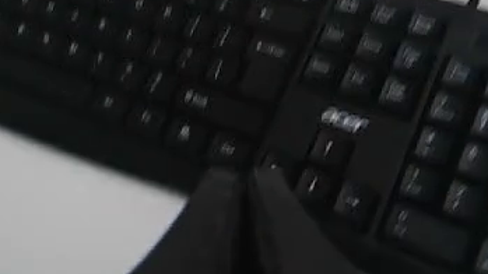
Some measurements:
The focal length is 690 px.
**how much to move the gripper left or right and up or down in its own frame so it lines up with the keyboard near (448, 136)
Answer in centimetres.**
right 9.6 cm, down 6.5 cm

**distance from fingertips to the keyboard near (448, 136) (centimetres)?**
approximately 21.2 cm

